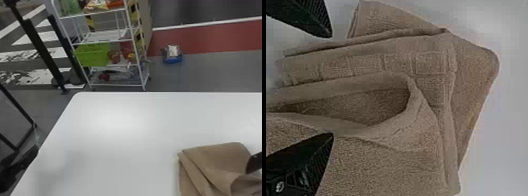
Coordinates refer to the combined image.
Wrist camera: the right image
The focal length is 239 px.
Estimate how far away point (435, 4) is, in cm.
27.1
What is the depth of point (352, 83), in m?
0.224
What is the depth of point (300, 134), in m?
0.223
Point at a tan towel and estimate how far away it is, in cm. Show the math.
Location: (399, 172)
Edges: (277, 88), (466, 151)
Size in pixels = √((466 - 277)² + (151 - 88)²) = 199 px
Physical size ≈ 22.6 cm
Distance from the camera = focal length · physical size / size in pixels = 239 · 22.6 / 199 = 27.1 cm
